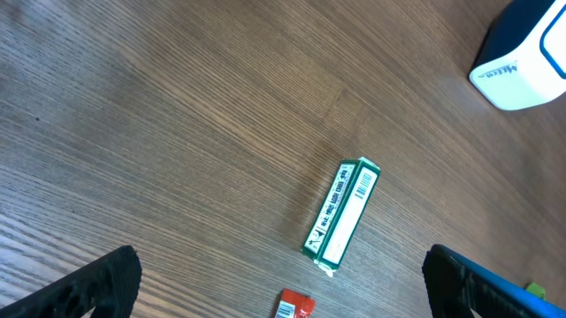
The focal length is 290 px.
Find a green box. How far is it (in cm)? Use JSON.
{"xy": [329, 238], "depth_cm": 23.7}
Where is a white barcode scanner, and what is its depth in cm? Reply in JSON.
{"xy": [517, 75], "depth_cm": 30.8}
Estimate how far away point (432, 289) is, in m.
0.091
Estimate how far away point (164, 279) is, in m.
0.220
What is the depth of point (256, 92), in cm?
24.5
